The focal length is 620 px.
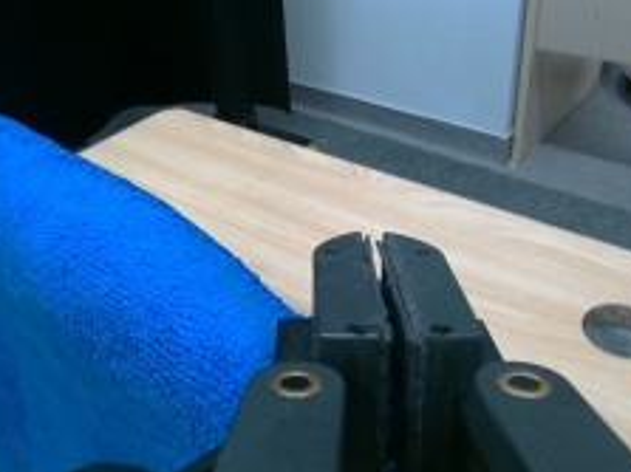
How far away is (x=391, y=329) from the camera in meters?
0.087

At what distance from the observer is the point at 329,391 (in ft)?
0.222

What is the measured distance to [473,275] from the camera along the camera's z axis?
1.481ft

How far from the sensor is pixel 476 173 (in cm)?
163.3

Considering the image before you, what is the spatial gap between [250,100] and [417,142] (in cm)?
50.7

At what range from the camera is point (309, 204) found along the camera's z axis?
54.6 centimetres

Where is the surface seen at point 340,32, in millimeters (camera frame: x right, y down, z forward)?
(75, -598, 1814)

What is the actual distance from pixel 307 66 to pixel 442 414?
1.975 m

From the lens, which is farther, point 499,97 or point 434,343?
point 499,97

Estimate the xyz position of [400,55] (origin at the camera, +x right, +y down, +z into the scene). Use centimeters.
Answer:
(23.8, -50.7, 172.7)

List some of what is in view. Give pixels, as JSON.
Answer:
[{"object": "cloth", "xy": [60, 303]}]

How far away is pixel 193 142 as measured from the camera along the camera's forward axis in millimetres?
663

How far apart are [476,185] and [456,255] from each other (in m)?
1.162

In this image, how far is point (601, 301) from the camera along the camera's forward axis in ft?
1.374

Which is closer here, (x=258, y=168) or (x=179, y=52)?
(x=258, y=168)

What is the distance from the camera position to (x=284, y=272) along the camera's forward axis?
0.476m

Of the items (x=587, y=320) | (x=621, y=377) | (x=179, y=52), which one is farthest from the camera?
(x=179, y=52)

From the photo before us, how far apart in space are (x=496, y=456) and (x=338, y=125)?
188.6 centimetres
